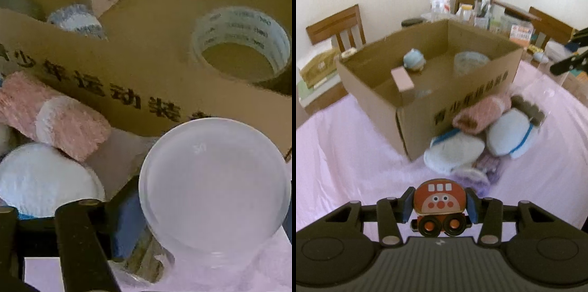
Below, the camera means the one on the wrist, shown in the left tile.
> What is the distance between the camera and the spot at (162, 269)?
Roughly 9.5 inches.
> Compute the depth of the spot at (14, 223) in camera coordinates.
Roughly 3.6 inches.
> Estimate the camera's range to the tape roll located at (242, 45).
Roughly 13.4 inches.
> Is distance camera to the spot at (138, 74) smaller than 3.8 inches?
No.
> Depth of the spot at (50, 50) from the viewer?
Roughly 9.8 inches.
> I want to know how far the spot at (288, 152) is from the camera.
Roughly 9.8 inches.
> Which one is deeper in the image, the spot at (75, 261) or the spot at (223, 21)?
The spot at (223, 21).
> Using depth, how far is the tape roll located at (242, 45) from the spot at (162, 269)?
Roughly 8.3 inches.
